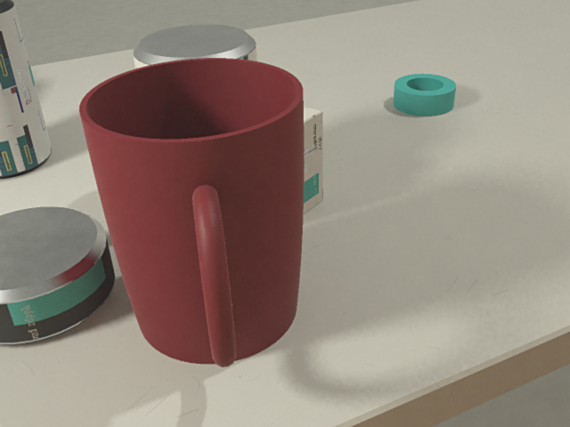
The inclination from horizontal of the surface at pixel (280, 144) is 90°.
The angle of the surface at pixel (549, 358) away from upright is 0°.
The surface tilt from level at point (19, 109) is 90°.
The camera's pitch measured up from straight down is 58°.
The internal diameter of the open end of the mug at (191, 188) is 91 millimetres.
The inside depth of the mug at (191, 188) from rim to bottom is 117 millimetres.
